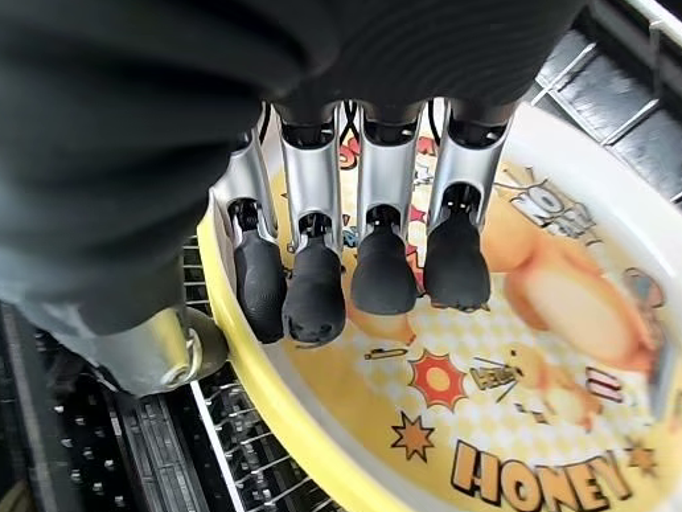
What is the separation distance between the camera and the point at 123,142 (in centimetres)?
4.9

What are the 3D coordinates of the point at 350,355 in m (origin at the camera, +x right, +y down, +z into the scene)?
(0.003, 0.033, 0.137)

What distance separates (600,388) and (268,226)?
145mm

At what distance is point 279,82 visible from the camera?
0.203 feet

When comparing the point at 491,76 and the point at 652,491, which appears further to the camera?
the point at 652,491

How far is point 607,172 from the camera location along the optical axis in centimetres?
21.6

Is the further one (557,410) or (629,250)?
(629,250)

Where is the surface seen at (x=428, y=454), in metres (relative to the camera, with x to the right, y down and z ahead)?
(0.026, 0.060, 0.122)

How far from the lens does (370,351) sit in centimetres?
14.0

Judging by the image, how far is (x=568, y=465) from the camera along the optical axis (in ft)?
0.442

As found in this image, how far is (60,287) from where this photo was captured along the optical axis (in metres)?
0.058

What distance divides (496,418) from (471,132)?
94mm

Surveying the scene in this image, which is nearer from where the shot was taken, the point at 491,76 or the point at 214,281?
the point at 491,76

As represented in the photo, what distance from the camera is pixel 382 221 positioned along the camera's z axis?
0.130 m

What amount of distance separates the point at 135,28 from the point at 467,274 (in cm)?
8.9

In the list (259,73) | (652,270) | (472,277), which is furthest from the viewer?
(652,270)

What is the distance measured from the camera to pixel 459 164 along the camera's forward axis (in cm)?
12.0

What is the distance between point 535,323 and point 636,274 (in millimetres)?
71

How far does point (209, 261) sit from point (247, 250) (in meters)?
0.011

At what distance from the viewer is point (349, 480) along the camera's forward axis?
9.5cm

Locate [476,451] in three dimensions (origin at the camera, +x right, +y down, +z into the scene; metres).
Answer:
(0.043, 0.062, 0.127)

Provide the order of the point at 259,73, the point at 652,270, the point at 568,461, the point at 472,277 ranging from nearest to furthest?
the point at 259,73
the point at 472,277
the point at 568,461
the point at 652,270

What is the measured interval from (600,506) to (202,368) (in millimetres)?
131
